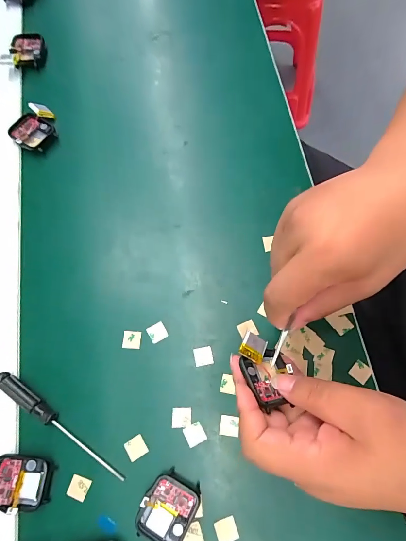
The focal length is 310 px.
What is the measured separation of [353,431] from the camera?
0.164 meters

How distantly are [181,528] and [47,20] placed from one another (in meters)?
0.590

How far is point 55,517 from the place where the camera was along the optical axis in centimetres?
21.5

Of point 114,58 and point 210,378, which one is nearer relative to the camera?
point 210,378

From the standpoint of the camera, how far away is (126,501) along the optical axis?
21.6 cm

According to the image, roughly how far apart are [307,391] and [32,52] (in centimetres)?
48.3

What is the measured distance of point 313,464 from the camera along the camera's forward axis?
159mm

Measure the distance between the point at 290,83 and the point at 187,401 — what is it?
5.255ft

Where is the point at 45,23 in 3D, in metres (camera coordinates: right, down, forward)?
(-0.199, -0.311, 0.448)

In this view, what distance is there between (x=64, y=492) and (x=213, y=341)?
165 millimetres

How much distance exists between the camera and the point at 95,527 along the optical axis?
21.2cm

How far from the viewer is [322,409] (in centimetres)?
18.1

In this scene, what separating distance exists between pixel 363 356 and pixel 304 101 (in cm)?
123.3

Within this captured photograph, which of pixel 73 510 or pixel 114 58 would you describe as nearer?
pixel 73 510

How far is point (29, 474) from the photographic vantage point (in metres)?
0.226

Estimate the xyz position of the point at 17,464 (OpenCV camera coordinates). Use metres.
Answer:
(-0.144, 0.153, 0.229)

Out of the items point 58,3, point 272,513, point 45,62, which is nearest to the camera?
point 272,513

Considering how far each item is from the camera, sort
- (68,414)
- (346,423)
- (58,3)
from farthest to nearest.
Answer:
(58,3)
(68,414)
(346,423)

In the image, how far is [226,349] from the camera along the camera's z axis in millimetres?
260

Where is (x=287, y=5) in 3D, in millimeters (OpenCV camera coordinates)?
(257, -772, 1000)

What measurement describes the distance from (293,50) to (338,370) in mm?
1598

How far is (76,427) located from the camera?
0.242 meters

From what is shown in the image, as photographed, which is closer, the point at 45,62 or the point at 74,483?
the point at 74,483
